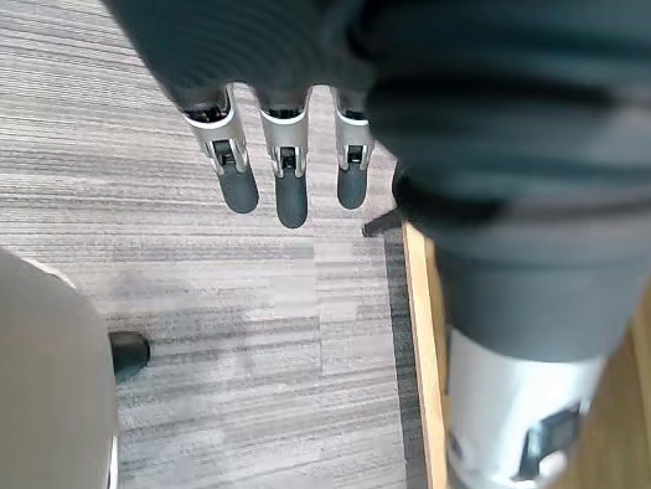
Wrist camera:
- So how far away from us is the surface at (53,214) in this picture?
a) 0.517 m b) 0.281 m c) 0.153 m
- a)
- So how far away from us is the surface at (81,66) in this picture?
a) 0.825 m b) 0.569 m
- b)
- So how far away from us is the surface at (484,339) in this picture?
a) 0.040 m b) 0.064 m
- b)
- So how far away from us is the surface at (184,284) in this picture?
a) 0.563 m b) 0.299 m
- a)
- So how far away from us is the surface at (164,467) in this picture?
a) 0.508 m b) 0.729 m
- a)
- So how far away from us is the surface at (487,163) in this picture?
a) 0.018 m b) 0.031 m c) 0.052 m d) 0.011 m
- c)
